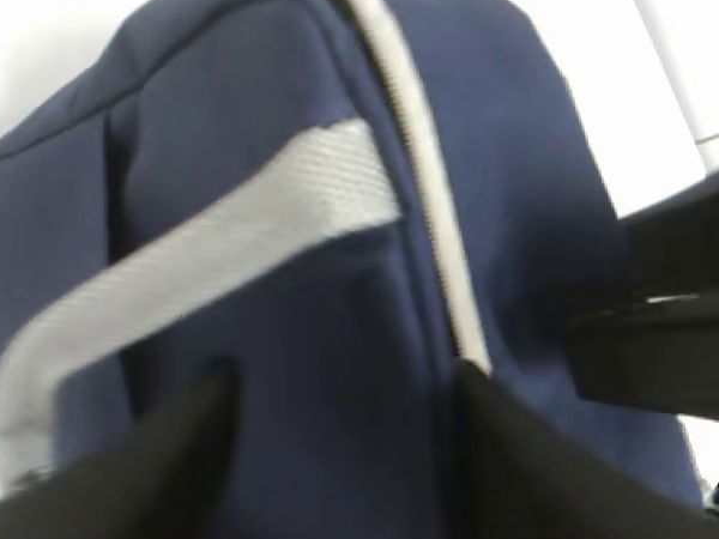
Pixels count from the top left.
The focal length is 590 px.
1. How far off are the gripper fingertips from the bag at (337, 192)?
5.0 cm
